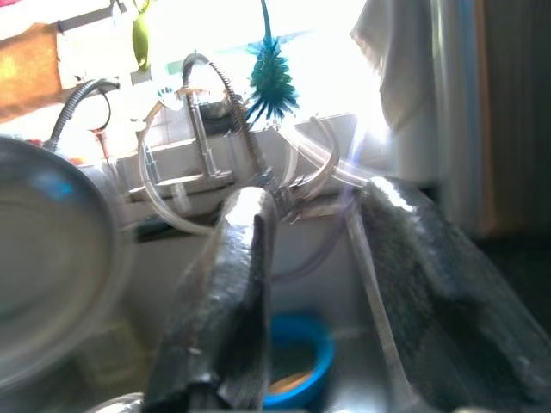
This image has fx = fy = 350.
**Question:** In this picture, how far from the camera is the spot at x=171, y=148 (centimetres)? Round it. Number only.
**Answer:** 57

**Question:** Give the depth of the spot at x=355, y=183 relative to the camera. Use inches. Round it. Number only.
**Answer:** 18

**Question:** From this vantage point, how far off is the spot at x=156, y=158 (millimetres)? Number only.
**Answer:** 559

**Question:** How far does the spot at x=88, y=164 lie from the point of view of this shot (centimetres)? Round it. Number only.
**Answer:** 62

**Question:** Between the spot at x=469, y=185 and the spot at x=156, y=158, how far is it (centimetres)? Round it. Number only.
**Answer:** 45

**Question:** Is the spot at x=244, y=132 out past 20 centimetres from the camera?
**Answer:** Yes

